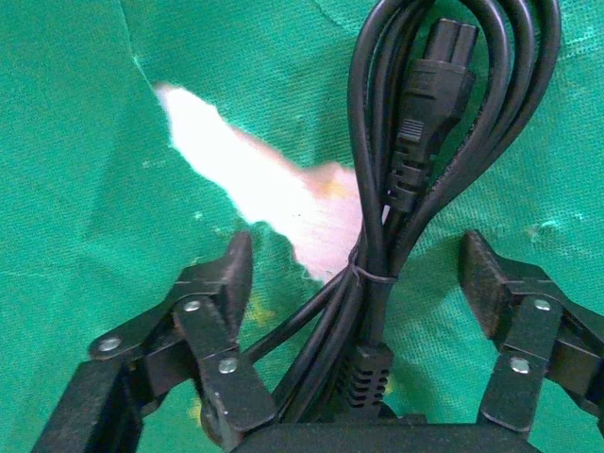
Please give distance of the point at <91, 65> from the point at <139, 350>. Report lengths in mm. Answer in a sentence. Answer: The vector from the point at <91, 65> to the point at <139, 350> has a length of 104 millimeters.
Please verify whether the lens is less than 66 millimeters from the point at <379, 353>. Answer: no
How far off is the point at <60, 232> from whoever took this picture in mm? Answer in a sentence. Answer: The distance from the camera to the point at <60, 232> is 172 millimeters.
